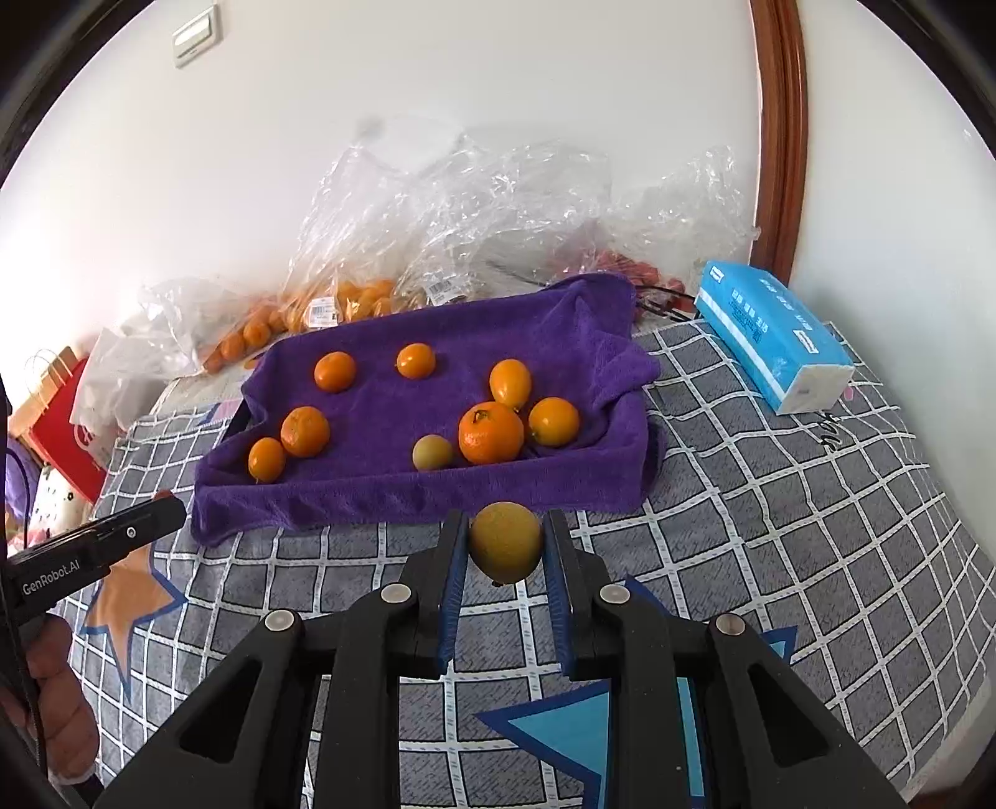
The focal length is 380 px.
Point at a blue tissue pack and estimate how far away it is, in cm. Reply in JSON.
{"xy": [800, 369], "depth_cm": 21.5}
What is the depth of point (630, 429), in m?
0.230
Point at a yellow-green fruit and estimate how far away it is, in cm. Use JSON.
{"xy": [506, 534], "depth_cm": 10.4}
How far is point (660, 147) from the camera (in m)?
0.385
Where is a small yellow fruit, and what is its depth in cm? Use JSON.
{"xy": [430, 453], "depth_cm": 24.7}
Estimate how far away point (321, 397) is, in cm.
33.7
